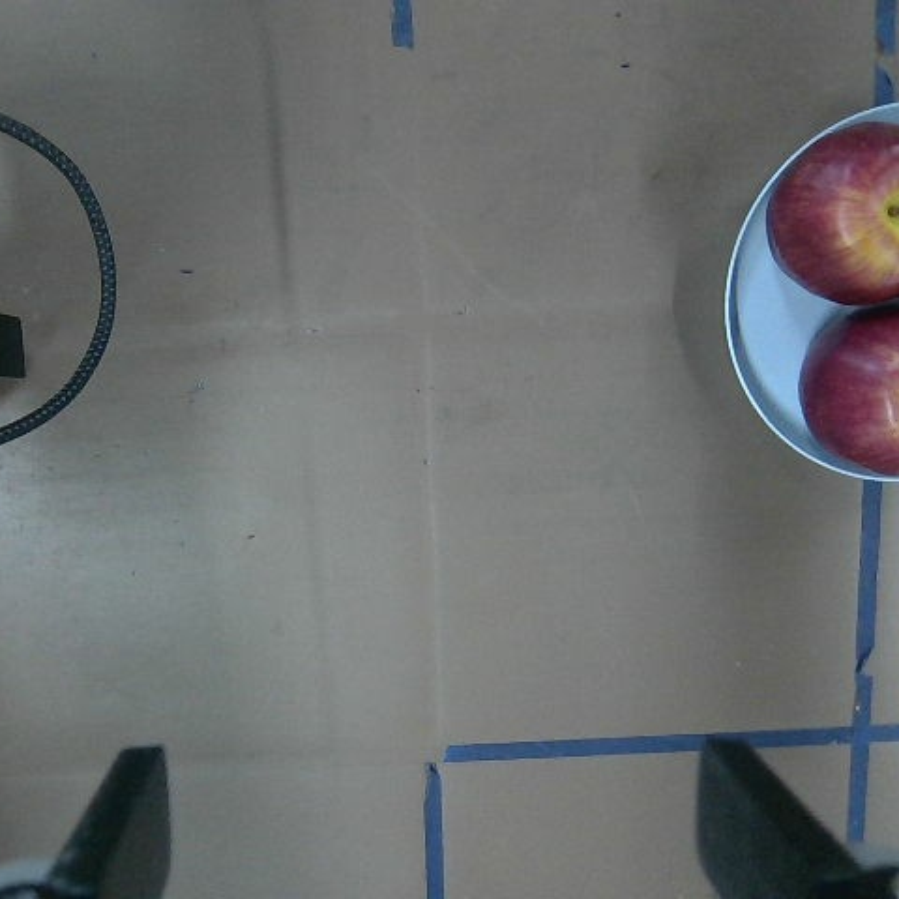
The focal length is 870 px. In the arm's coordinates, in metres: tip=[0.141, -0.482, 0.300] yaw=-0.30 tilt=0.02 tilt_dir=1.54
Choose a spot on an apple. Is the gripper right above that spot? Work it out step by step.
Apple: at (866, 206)
Spot straight below the gripper: (393, 511)
Offset right in the image ≈ 0.201 m
Offset up in the image ≈ 0.139 m
Image right, in the arm's axes = (cos(yaw), sin(yaw)) = (cos(-0.30), sin(-0.30)) = (0.955, -0.296)
Image up, in the arm's axes = (-sin(yaw), cos(yaw)) = (0.296, 0.955)
Move = offset right × image right + offset up × image up = 0.201 × (0.955, -0.296) + 0.139 × (0.296, 0.955) = (0.233, 0.073) m
Goal = tip + move = (0.141, -0.482) + (0.233, 0.073) = (0.374, -0.409) m
Distance to move = √(0.233² + 0.073²) = 0.244 m
Lined up (within 0.02 m)? 0.244 ≥ 0.02, so no
